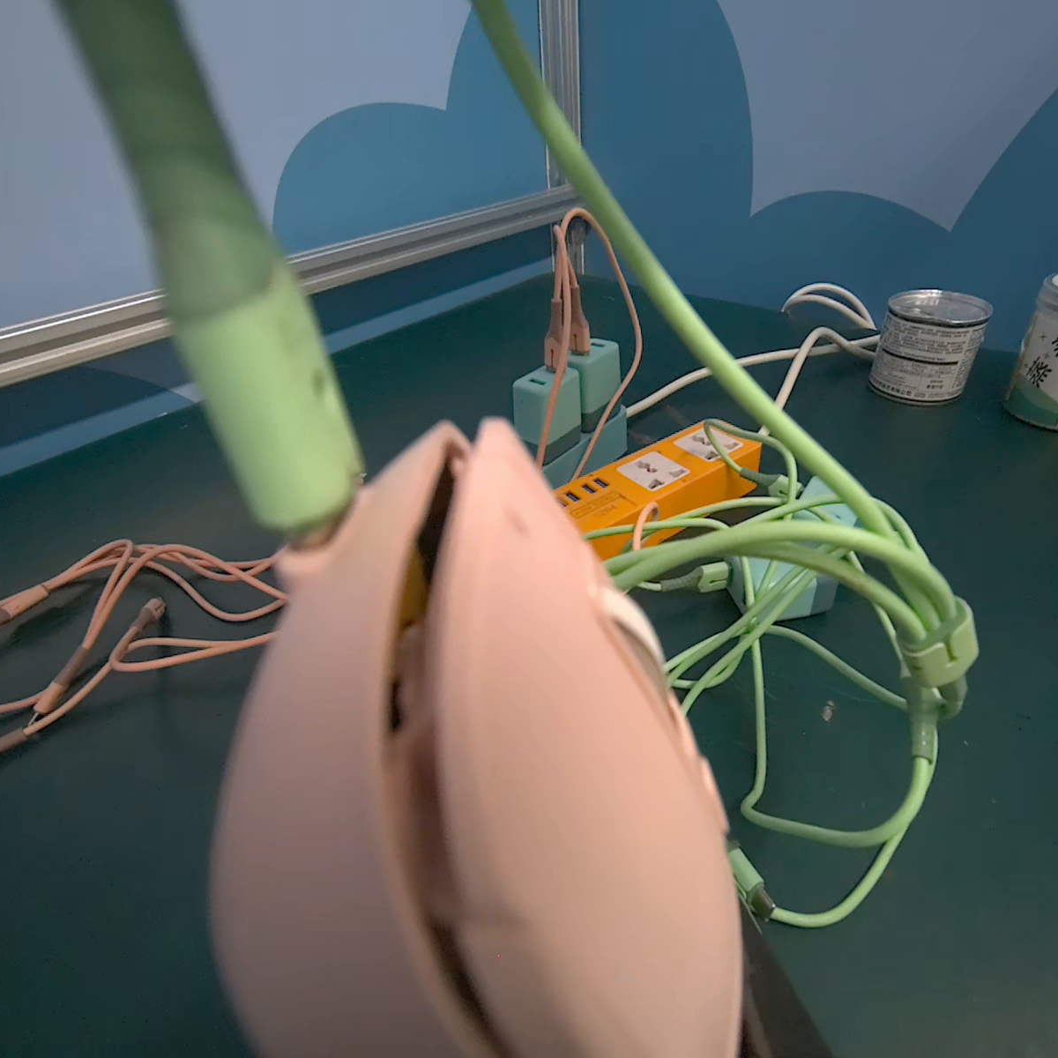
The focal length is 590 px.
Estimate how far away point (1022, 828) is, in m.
0.217
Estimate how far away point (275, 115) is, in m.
0.523
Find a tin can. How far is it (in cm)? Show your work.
Pixel: (935, 321)
Opposite edges: (915, 402), (944, 290)
Apparent size = sqrt((944 - 915)^2 + (402 - 290)^2) = 116 px
Actual size: about 8.5 cm
Distance from the camera = focal length * actual size / apparent size = 590 * 8.5 / 116 = 43.2 cm
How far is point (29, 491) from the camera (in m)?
0.403
